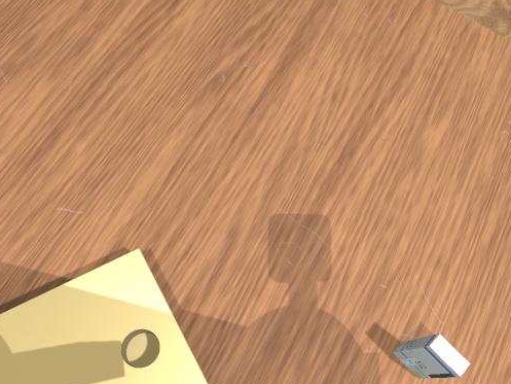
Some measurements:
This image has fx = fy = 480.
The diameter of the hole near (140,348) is 0.02 m.
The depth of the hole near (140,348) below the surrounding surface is 0.02 m.
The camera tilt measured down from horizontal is 67°.
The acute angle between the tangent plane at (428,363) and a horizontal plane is 90°.
